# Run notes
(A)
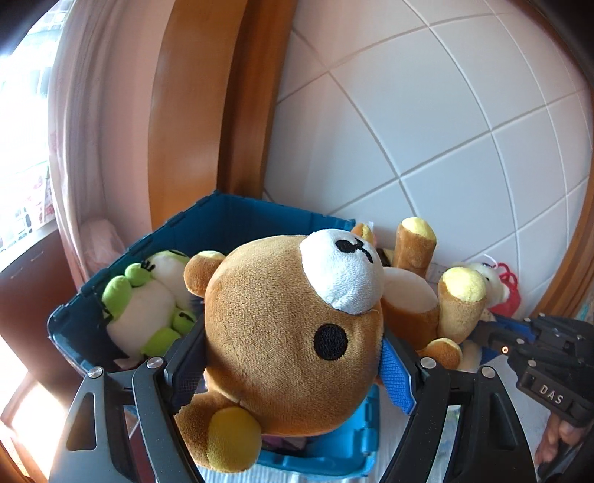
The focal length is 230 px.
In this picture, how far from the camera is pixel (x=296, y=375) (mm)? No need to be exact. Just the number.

88

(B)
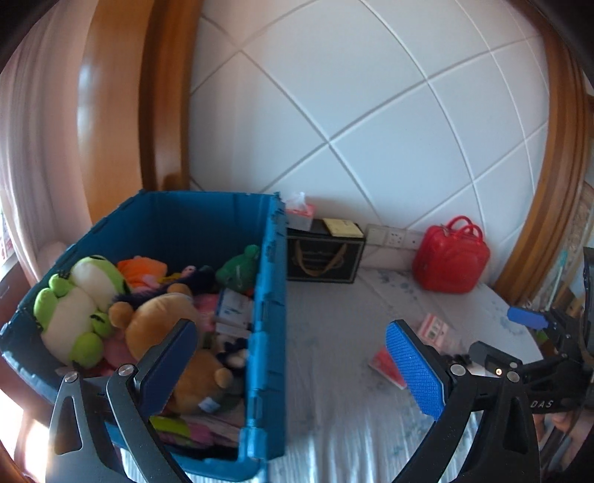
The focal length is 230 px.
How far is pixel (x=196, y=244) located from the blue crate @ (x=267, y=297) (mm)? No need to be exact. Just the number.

451

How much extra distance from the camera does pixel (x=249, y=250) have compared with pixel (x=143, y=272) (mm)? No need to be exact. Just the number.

121

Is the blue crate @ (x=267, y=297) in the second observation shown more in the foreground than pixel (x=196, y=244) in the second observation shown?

Yes

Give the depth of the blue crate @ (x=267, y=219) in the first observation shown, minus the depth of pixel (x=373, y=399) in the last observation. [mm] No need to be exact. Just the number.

217

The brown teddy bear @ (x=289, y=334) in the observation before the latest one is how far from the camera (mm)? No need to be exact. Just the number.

92

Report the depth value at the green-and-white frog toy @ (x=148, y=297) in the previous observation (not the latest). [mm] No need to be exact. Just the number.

278

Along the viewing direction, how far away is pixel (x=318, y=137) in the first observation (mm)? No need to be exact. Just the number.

658

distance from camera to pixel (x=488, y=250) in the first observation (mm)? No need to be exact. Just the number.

678

